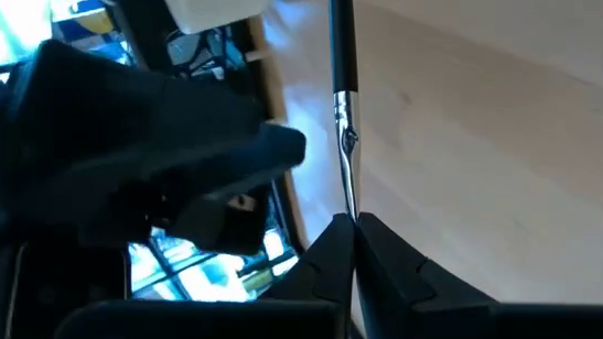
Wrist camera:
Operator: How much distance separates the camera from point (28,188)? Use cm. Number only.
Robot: 11.9
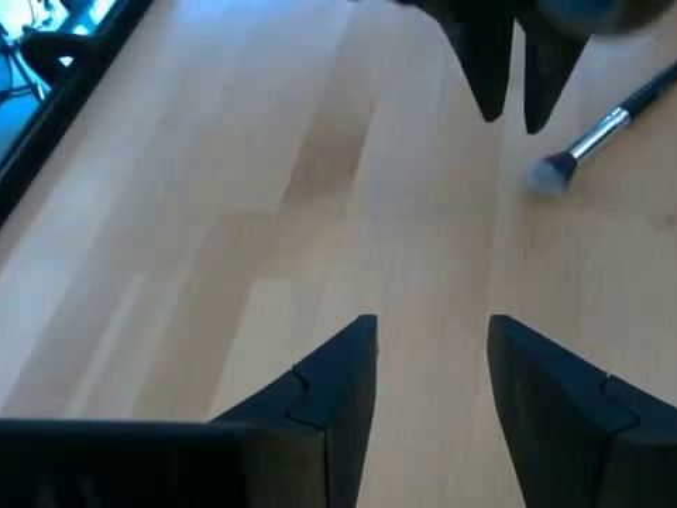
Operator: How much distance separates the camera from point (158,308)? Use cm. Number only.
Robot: 30.1
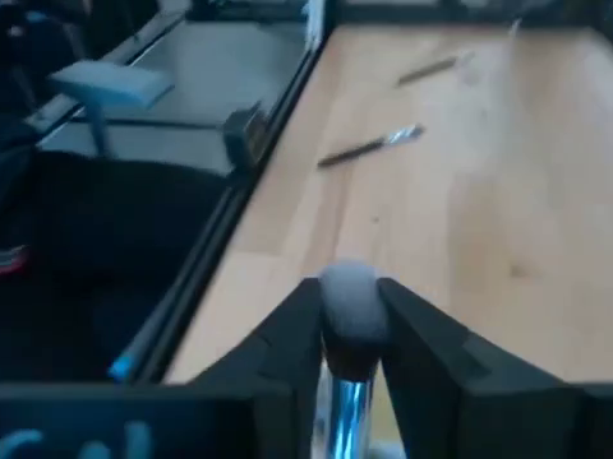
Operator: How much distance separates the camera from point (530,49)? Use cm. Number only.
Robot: 63.5
